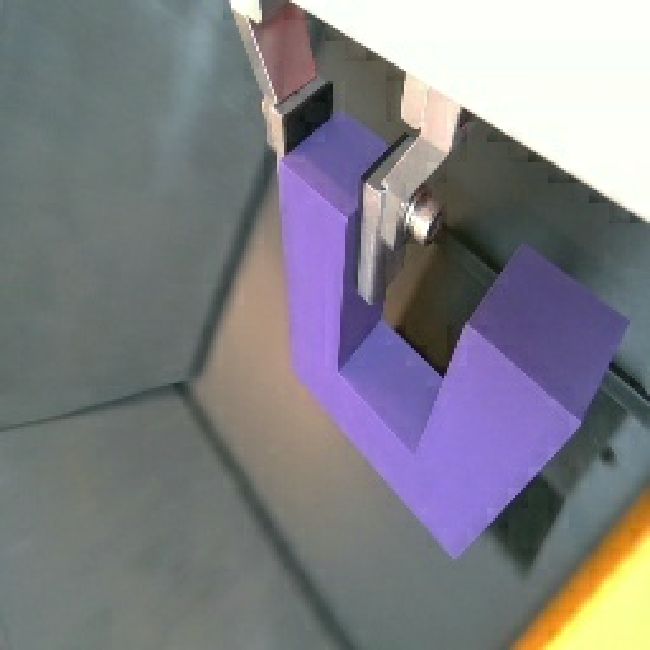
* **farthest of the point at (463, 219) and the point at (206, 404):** The point at (206, 404)
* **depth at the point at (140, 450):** 36.8 centimetres
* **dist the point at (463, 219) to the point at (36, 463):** 40.1 centimetres
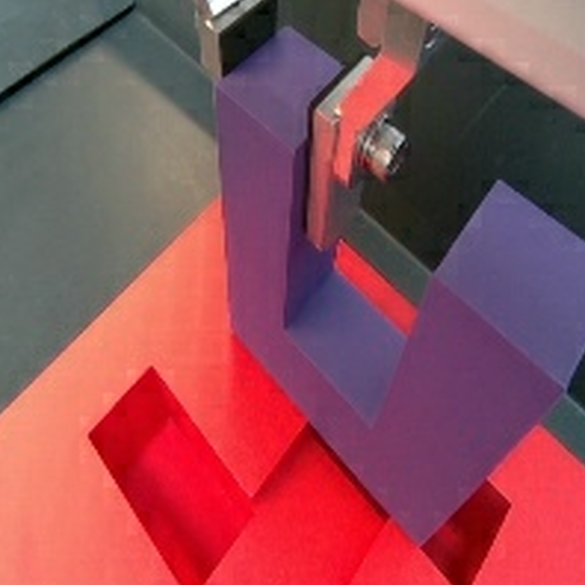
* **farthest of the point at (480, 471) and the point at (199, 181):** The point at (199, 181)
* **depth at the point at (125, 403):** 19.7 centimetres
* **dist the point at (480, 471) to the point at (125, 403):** 14.1 centimetres
